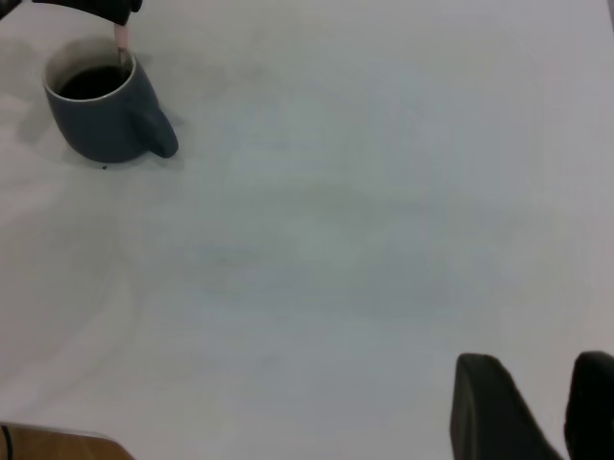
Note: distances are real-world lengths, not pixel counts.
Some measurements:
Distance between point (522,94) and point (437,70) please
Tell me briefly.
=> About 9.3 cm, straight-line.
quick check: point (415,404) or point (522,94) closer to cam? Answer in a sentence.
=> I'd say point (415,404).
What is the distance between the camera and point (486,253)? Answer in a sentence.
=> It's about 53.3 cm away.
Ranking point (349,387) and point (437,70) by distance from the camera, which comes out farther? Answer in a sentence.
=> That would be point (437,70).
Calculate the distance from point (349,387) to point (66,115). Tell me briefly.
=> 34.4 cm
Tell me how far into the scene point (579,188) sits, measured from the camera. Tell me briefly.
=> 57.0 cm or so.
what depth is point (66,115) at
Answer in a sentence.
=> Point (66,115) sits about 52.8 cm away.
